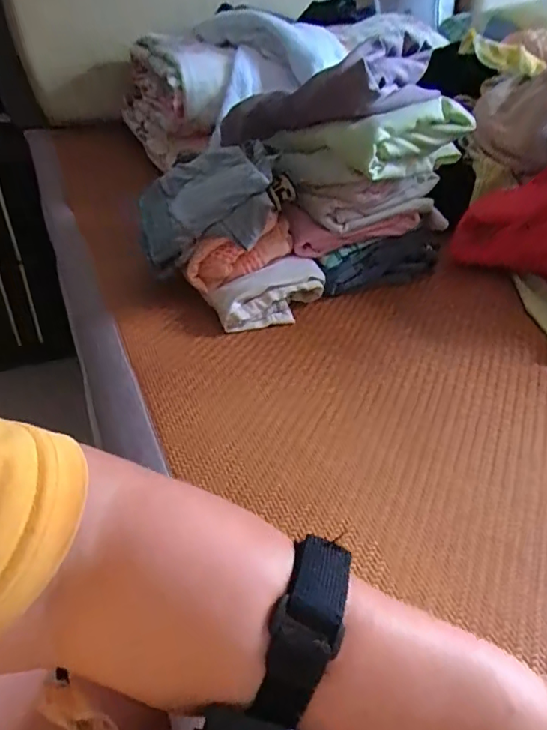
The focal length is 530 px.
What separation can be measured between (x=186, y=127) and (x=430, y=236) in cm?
40.5

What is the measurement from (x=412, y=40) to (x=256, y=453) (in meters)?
0.476

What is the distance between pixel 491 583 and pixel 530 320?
33.1cm

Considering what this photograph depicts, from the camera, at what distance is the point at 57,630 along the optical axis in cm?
19.6

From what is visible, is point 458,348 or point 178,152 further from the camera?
point 178,152

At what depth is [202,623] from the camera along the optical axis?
186 millimetres

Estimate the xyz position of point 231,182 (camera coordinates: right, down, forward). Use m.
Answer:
(-0.045, -0.193, 0.558)

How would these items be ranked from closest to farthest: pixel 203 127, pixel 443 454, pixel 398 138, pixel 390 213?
pixel 443 454, pixel 398 138, pixel 390 213, pixel 203 127

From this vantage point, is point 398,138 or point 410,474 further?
point 398,138

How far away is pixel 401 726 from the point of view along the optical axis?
0.647ft

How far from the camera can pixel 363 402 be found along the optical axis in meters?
0.478

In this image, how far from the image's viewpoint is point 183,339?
1.791 ft

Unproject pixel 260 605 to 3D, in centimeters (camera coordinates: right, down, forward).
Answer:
(-0.5, 8.8, 19.3)

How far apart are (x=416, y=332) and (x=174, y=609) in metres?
0.433

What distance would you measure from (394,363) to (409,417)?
73 millimetres

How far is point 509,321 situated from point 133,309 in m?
0.410

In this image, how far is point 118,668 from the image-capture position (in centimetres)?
19.8

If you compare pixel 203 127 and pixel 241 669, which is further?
pixel 203 127

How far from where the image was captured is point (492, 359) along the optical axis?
0.522 m

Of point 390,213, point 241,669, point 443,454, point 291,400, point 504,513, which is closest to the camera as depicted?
point 241,669

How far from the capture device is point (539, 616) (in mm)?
329

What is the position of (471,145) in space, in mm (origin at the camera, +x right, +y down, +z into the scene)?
(287, -319, 766)

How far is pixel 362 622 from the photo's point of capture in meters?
0.202
